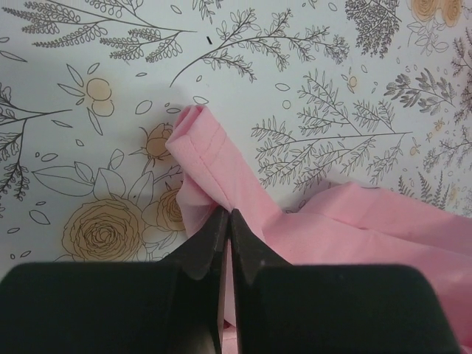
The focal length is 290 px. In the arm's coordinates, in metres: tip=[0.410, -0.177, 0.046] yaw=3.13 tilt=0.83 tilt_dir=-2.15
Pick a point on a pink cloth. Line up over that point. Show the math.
Pink cloth: pixel (351, 223)
Spot straight below the gripper: (205, 201)
Error right in the picture ≈ 0.121 m
Error up in the picture ≈ -0.033 m
Picture right, in the arm's axes = (cos(yaw), sin(yaw)) = (cos(3.13), sin(3.13)) = (-1.000, 0.012)
Picture up, in the arm's axes = (-sin(yaw), cos(yaw)) = (-0.012, -1.000)
Move = error right × picture right + error up × picture up = 0.121 × (-1.000, 0.012) + (-0.033) × (-0.012, -1.000) = (-0.121, 0.034) m
Goal = tip + move = (0.410, -0.177) + (-0.121, 0.034) = (0.289, -0.143) m
Distance to move = √((-0.121)² + 0.034²) = 0.126 m
Lined up to begin with (within 0.02 m)? 0.126 ≥ 0.02, so no
